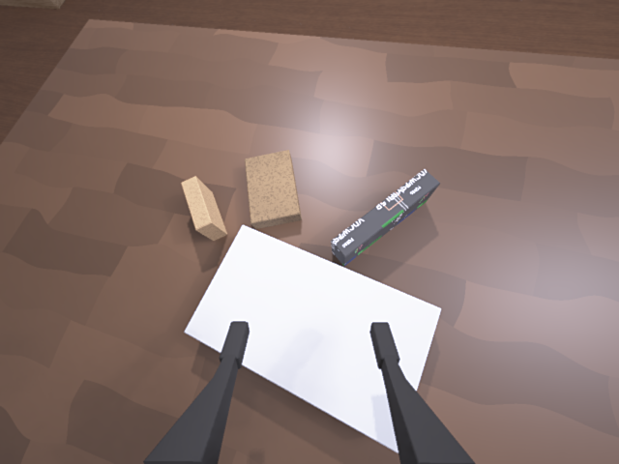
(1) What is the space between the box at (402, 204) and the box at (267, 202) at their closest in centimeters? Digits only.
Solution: 4
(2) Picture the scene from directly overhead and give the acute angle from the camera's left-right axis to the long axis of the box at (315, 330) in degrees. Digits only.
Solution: 24
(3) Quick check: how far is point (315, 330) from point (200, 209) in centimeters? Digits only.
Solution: 14
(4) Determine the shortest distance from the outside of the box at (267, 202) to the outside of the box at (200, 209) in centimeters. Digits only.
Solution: 3
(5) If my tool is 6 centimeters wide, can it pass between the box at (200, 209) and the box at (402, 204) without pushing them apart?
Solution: Yep
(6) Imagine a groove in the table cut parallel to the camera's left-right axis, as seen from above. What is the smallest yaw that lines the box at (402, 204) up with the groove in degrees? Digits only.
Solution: 37
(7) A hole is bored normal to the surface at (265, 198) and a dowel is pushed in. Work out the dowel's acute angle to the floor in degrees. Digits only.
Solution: 90
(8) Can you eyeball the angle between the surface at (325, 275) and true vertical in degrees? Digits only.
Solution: 90
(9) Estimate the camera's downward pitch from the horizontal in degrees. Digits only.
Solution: 71
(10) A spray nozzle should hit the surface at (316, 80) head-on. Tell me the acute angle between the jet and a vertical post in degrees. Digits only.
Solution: 0
